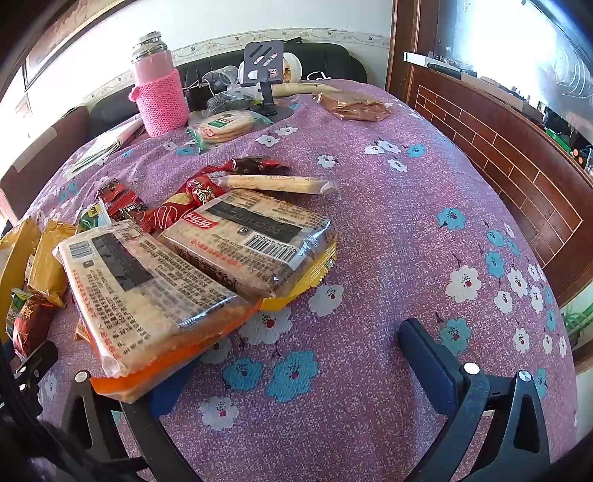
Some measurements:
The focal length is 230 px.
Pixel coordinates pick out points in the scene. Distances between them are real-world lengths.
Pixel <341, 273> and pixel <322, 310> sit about 0.025 m from each other.
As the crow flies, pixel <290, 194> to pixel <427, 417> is 0.161 m.
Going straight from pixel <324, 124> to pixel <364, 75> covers 1.276 m.
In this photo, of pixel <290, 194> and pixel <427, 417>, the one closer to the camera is pixel <427, 417>.
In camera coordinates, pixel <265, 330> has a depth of 0.111 m.
